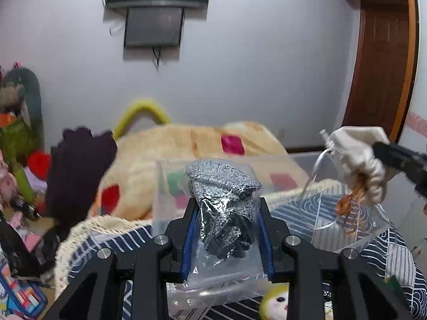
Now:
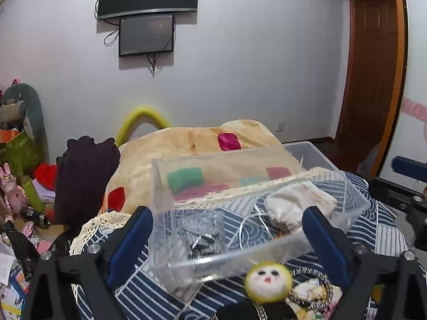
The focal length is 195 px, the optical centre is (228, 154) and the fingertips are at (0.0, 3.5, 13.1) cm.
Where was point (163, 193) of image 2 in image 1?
[166, 197]
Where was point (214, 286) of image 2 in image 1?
[223, 309]
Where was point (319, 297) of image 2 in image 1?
out of view
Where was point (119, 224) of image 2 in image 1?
[113, 230]
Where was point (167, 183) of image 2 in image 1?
[168, 186]
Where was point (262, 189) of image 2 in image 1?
[273, 201]
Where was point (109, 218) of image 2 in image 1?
[102, 223]
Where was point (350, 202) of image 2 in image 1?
[367, 221]
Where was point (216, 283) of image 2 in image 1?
[226, 307]
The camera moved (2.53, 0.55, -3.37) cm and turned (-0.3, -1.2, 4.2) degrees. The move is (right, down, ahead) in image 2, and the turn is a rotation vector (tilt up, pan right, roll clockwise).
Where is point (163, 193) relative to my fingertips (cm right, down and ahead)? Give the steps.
Match in image 1: (166, 197)
Lens distortion: small
Without the rotation = (166, 197) rotated by (0.3, 1.2, -4.2) degrees = (174, 200)
Disparity in x = 174 - 163 = 11 px
Pixels from centre = 174 - 228 = -54 px
Depth = (focal length * move right - pixels from centre * move ahead) / disparity = (195 * 2.53 - (-54) * (-3.37)) / 11 = (493.35 - 181.98) / 11 = 311.37 / 11 = 28.3 cm
Right of the camera ~ -9.8 cm
Down from the camera ~ 5.8 cm
Offset = (right, down, depth) - fingertips = (-9.8, 5.8, 28.3) - (0.0, 3.5, 13.1) = (-9.8, 2.3, 15.2) cm
If I closed now, would that point be between the fingertips? no
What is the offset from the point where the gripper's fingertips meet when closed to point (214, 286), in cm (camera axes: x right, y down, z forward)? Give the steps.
Match in image 1: (223, 309)
Lens distortion: too large to triangulate
Depth ~ 18.5 cm
Right of the camera ~ -1.5 cm
Down from the camera ~ 14.9 cm
Offset = (right, down, depth) - fingertips = (-1.5, 14.9, 18.5) - (0.0, 3.5, 13.1) = (-1.5, 11.4, 5.4) cm
If I closed now, would that point be between the fingertips? no
